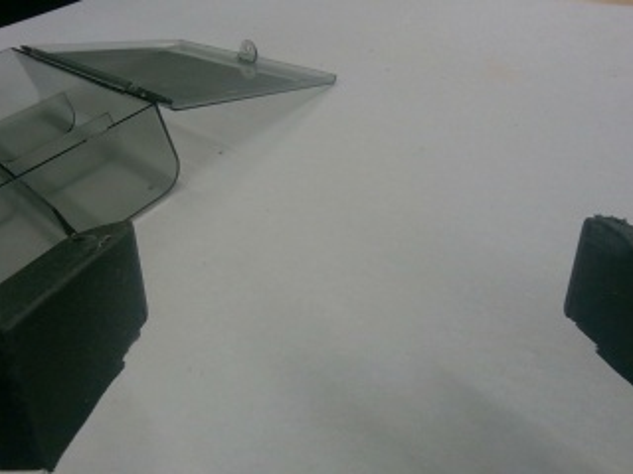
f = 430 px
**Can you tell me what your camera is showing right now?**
I see a clear, smoky-tinted plastic container with its lid open at the upper left, on a white surface between my two dark gripper fingers.

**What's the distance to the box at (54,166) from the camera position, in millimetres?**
171 millimeters.

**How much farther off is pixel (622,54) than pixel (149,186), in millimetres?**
49 millimeters.

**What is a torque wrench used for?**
It tightens a bolt or nut to a specific torque.

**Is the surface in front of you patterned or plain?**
Plain, with no pattern

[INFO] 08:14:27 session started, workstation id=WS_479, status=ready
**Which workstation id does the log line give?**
WS_479

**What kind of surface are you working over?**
A plain white surface

